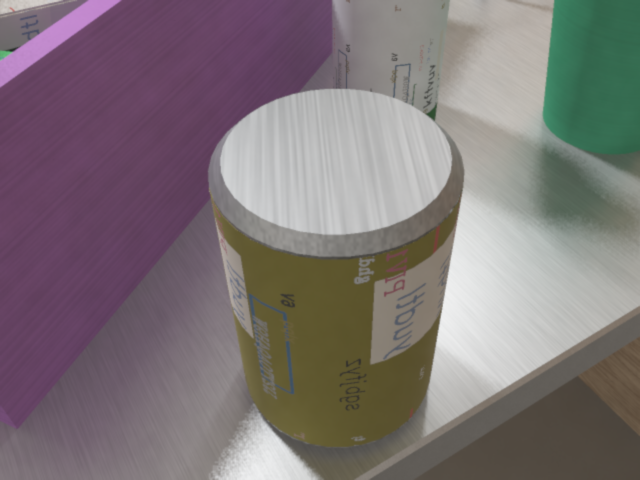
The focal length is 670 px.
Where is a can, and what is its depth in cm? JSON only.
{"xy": [337, 258], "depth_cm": 16.9}
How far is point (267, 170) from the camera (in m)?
0.186
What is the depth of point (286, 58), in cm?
37.9
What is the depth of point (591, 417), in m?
1.033
